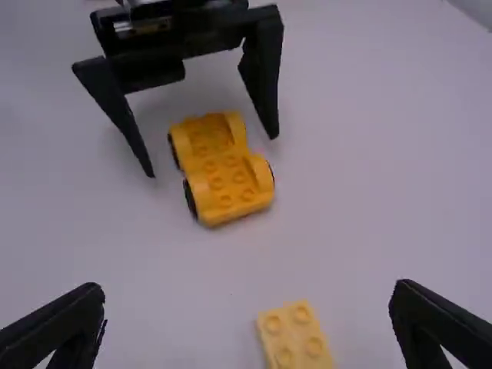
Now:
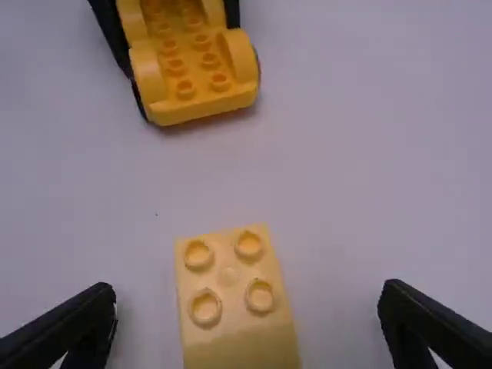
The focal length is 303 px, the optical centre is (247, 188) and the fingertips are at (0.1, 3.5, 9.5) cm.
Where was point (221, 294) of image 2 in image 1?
[292, 348]
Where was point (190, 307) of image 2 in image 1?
[276, 357]
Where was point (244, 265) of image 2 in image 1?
[300, 328]
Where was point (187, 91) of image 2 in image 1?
[226, 201]
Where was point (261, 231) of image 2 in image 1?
[307, 305]
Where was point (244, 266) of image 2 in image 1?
[301, 328]
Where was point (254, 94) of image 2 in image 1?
[271, 198]
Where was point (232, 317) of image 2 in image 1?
[300, 361]
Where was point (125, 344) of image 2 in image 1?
out of view
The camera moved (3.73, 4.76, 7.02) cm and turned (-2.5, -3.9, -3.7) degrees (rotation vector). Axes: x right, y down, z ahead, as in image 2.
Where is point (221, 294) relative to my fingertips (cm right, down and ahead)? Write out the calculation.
Same point in image 1: (292, 348)
Lens distortion: small
Without the rotation = (292, 348) rotated by (2.5, 3.9, 3.7) degrees = (302, 336)
Disparity in x = 302 − 221 = 81 px
Pixels from centre = 302 − 247 = 55 px
Depth = (focal length × move right − pixels from centre × move ahead) ÷ disparity = (303 × 3.73 − 55 × 7.02) ÷ 81 = (1130.19 − 386.1) ÷ 81 = 744.09 ÷ 81 = 9.2 cm
Right of the camera = (x − centre x) × depth ÷ focal length = (221 − 247) × 9.2 ÷ 303 = -0.8 cm
Down from the camera = (y − centre y) × depth ÷ focal length = (294 − 188) × 9.2 ÷ 303 = 3.2 cm
From the fingertips = (right, down, depth) − fingertips = (-0.8, 3.2, 9.2) − (0.1, 3.5, 9.5) = (-0.9, -0.3, -0.3) cm
Between the fingers? yes
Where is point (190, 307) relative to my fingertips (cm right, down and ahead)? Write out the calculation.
Same point in image 1: (276, 357)
Lens distortion: small
Without the rotation = (276, 357) rotated by (2.5, 3.9, 3.7) degrees = (286, 343)
Disparity in x = 286 − 190 = 96 px
Pixels from centre = 286 − 247 = 39 px
Depth = (focal length × move right − pixels from centre × move ahead) ÷ disparity = (303 × 3.73 − 39 × 7.02) ÷ 96 = (1130.19 − 273.78) ÷ 96 = 856.41 ÷ 96 = 8.9 cm
Right of the camera = (x − centre x) × depth ÷ focal length = (190 − 247) × 8.9 ÷ 303 = -1.7 cm
Down from the camera = (y − centre y) × depth ÷ focal length = (307 − 188) × 8.9 ÷ 303 = 3.5 cm
From the fingertips = (right, down, depth) − fingertips = (-1.7, 3.5, 8.9) − (0.1, 3.5, 9.5) = (-1.8, 0.0, -0.6) cm
Between the fingers? yes
